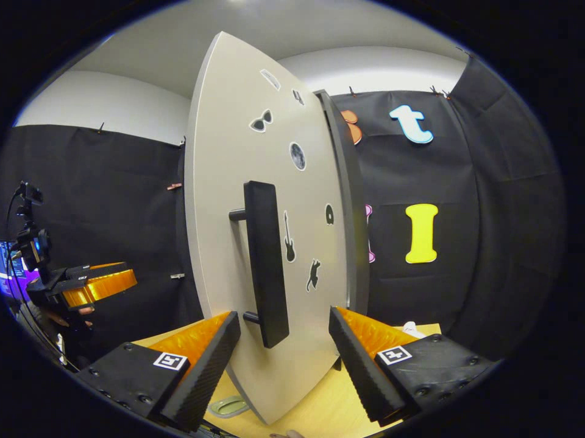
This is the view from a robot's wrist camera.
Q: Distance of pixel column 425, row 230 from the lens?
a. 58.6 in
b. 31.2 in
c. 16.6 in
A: b.
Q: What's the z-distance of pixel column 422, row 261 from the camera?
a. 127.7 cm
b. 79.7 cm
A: b.
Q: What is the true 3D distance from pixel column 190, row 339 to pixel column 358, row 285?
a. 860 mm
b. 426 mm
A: b.
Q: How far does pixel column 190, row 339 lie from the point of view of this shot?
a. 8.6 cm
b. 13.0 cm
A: a.
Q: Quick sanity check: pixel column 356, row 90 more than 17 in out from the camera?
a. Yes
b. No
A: a.
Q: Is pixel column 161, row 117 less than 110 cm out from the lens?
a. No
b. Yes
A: a.
